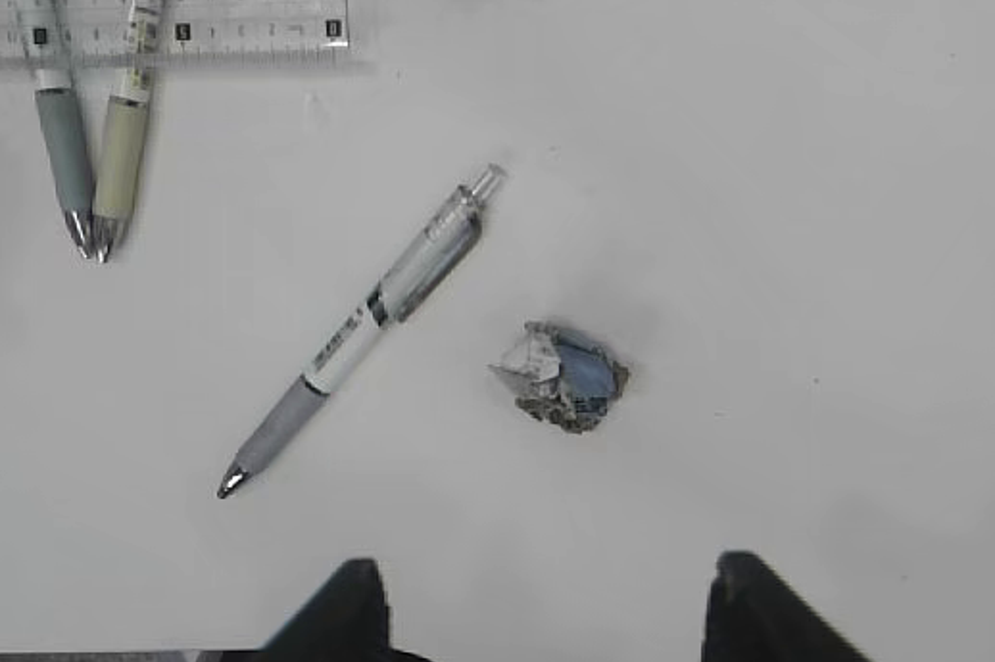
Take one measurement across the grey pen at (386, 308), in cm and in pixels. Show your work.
Real span ≈ 14.8 cm
Edge pixels: (227, 496), (503, 172)
Span in pixels = √((503 - 227)² + (496 - 172)²) = 426 px
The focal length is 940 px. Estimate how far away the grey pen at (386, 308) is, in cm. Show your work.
Depth = focal length × real span / span in pixels = 940 × 14.8 / 426 = 32.7 cm
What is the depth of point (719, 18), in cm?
28.7
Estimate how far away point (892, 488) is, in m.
0.303
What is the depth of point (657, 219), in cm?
30.0
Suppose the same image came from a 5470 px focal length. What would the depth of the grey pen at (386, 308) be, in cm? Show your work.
Depth = focal length × real span / span in pixels = 5470 × 14.8 / 426 = 190.0 cm
